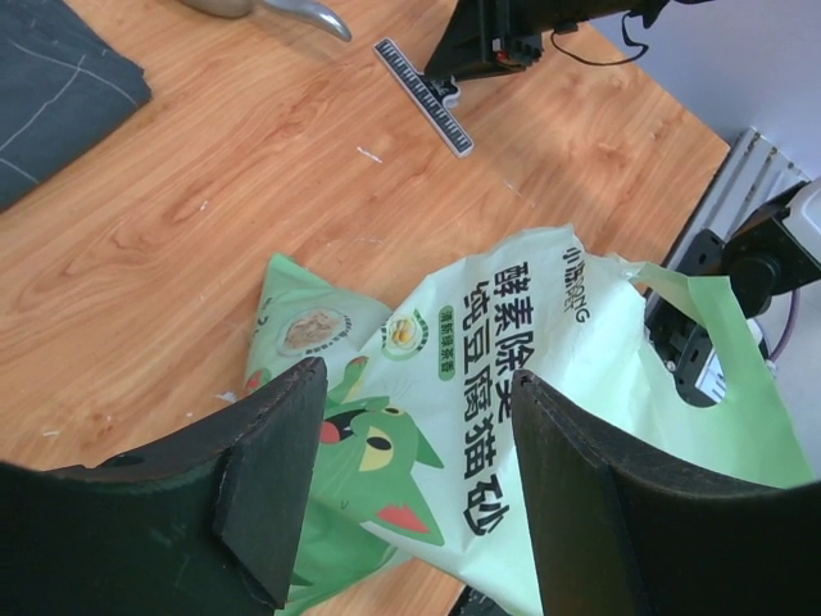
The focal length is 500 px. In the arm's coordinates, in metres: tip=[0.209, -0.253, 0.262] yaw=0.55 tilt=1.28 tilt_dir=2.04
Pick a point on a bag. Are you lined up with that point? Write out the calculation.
Bag: pixel (417, 480)
Going straight down, the gripper lands at: (353, 436)
Offset right in the image ~ 0.031 m
Offset up in the image ~ -0.022 m
Image right, in the arm's axes = (cos(yaw), sin(yaw)) = (cos(0.55), sin(0.55)) = (0.853, 0.523)
Image up, in the arm's axes = (-sin(yaw), cos(yaw)) = (-0.523, 0.853)
Move = offset right * image right + offset up * image up = 0.031 * (0.853, 0.523) + (-0.022) * (-0.523, 0.853) = (0.038, -0.003) m
Goal = tip + move = (0.209, -0.253) + (0.038, -0.003) = (0.247, -0.256) m
Length of the move = sqrt(0.038**2 + (-0.003)**2) = 0.038 m
Lined up (within 0.02 m)? 0.038 >= 0.02, so no
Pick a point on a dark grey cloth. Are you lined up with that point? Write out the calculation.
Dark grey cloth: pixel (69, 89)
Going straight down, the gripper lands at: (353, 436)
Offset right in the image ~ -0.227 m
Offset up in the image ~ 0.259 m
Image right, in the arm's axes = (cos(yaw), sin(yaw)) = (cos(0.55), sin(0.55)) = (0.853, 0.523)
Image up, in the arm's axes = (-sin(yaw), cos(yaw)) = (-0.523, 0.853)
Move = offset right * image right + offset up * image up = -0.227 * (0.853, 0.523) + 0.259 * (-0.523, 0.853) = (-0.329, 0.102) m
Goal = tip + move = (0.209, -0.253) + (-0.329, 0.102) = (-0.120, -0.151) m
Length of the move = sqrt((-0.329)**2 + 0.102**2) = 0.344 m
Lined up (within 0.02 m)? 0.344 >= 0.02, so no
